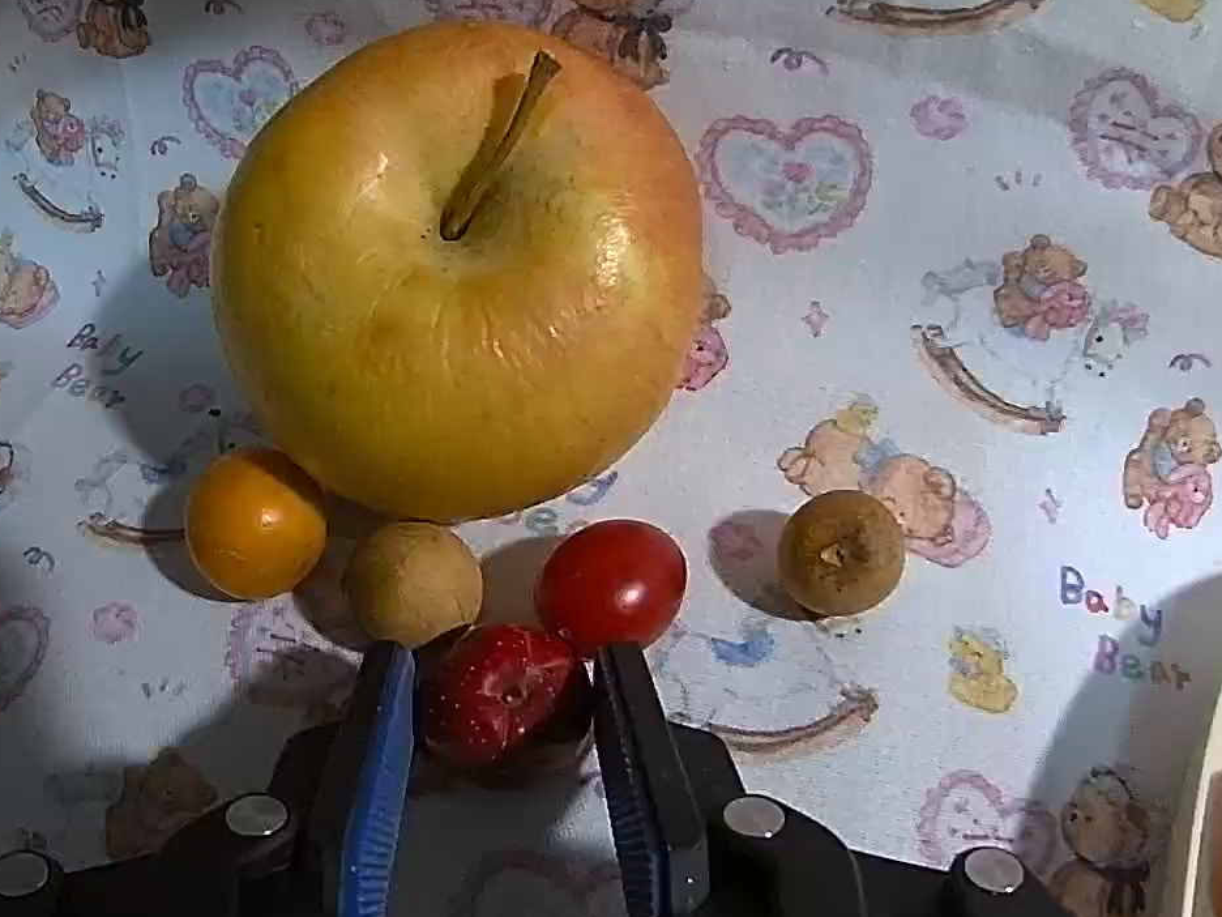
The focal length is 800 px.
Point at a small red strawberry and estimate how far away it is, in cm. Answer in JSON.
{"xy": [505, 696], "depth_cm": 11.5}
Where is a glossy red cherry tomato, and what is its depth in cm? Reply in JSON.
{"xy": [612, 584], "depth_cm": 12.9}
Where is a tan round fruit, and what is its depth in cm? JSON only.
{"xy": [414, 584], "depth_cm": 12.9}
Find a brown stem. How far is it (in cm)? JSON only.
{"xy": [501, 150], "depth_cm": 11.2}
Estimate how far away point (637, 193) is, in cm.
11.4
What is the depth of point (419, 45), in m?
0.116
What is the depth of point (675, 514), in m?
0.160
